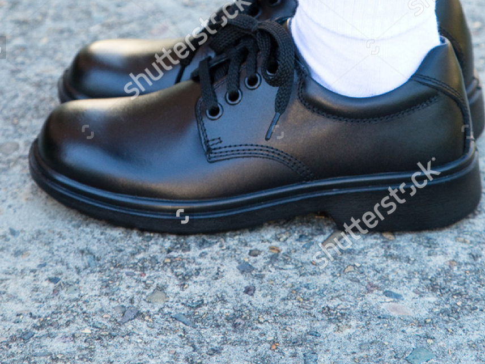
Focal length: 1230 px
**What's the real length of the black leather shoe at (266, 145), longest dimension? In cm, please. Roughly is fine. Reply in plain English.**
Somewhere around 26 centimeters.

**Camera distance of the black rubber sole at (283, 202)? In cm, please. Roughly is fine. Reply in plain English.**
Looks like 73 centimeters.

**From the image, estimate how long the black rubber sole at (283, 202) really is. In cm, please. Roughly is fine. Reply in plain English.**
25 centimeters, roughly.

**Between the black leather shoe at (266, 145) and the black rubber sole at (283, 202), what's the distance? In cm, please. Roughly is fine. Reply in plain English.**
Somewhere around 4 centimeters.

